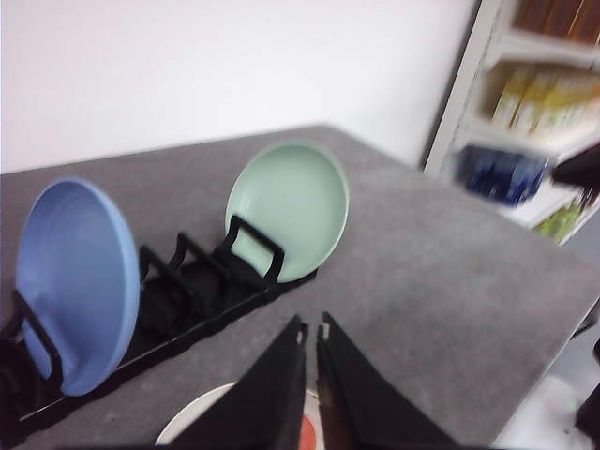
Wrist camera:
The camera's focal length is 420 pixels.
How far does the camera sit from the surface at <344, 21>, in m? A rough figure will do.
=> I'd say 1.08 meters.
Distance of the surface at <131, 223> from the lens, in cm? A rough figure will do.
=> Around 66 centimeters.
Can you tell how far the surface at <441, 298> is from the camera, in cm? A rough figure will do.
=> It's 65 centimeters away.
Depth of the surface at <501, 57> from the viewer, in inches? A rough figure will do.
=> About 57 inches.
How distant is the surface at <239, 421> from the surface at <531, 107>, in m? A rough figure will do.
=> Roughly 1.62 meters in a straight line.
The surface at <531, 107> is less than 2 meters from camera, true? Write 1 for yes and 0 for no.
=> 1
